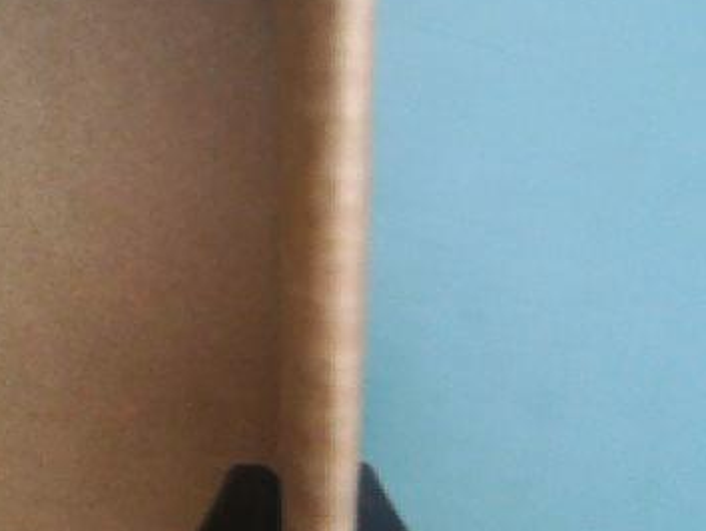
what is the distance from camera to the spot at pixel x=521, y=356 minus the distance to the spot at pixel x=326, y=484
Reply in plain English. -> The distance from the camera to the spot at pixel x=521, y=356 exceeds that to the spot at pixel x=326, y=484 by 16.1cm.
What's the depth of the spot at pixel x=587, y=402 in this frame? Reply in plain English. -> Measured from the camera, the spot at pixel x=587, y=402 is 24.1cm away.
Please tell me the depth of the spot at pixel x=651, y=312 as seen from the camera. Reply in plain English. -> From the lens, the spot at pixel x=651, y=312 is about 24.4cm away.
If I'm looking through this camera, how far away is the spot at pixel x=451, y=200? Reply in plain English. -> The spot at pixel x=451, y=200 is at a depth of 23.5cm.
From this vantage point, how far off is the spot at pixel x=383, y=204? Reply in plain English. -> The z-distance from the camera to the spot at pixel x=383, y=204 is 23.2cm.
